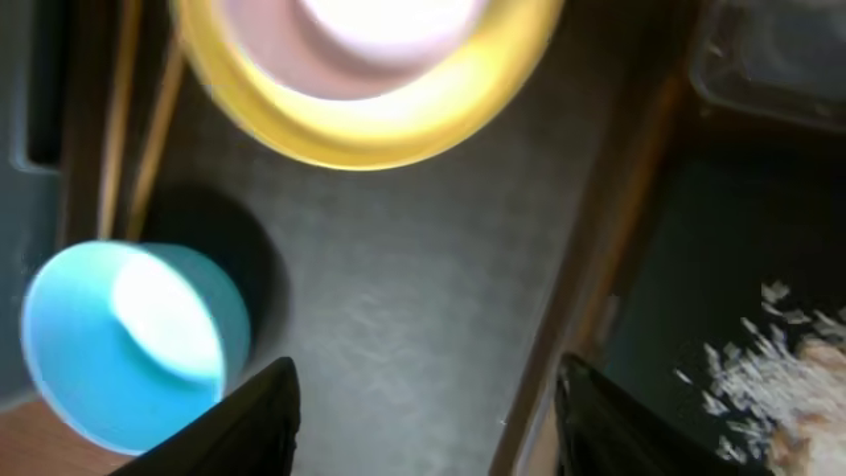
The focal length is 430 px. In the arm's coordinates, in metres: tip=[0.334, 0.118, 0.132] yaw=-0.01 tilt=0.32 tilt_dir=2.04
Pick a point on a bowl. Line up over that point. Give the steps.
Bowl: pixel (136, 323)
Going straight down, the gripper lands at: (459, 263)
Gap right in the picture: about -0.205 m
Gap up in the picture: about -0.048 m
Picture right, in the arm's axes = (cos(yaw), sin(yaw)) = (cos(-0.01), sin(-0.01)) = (1.000, -0.010)
Picture up, in the arm's axes = (-sin(yaw), cos(yaw)) = (0.010, 1.000)
Move = gap right * picture right + gap up * picture up = -0.205 * (1.000, -0.010) + (-0.048) * (0.010, 1.000) = (-0.205, -0.046) m
New position = tip + move = (0.334, 0.118) + (-0.205, -0.046) = (0.129, 0.072) m
Distance to move = sqrt((-0.205)^2 + (-0.046)^2) = 0.210 m
Lined up before moving (within 0.02 m)? 0.210 >= 0.02, so no
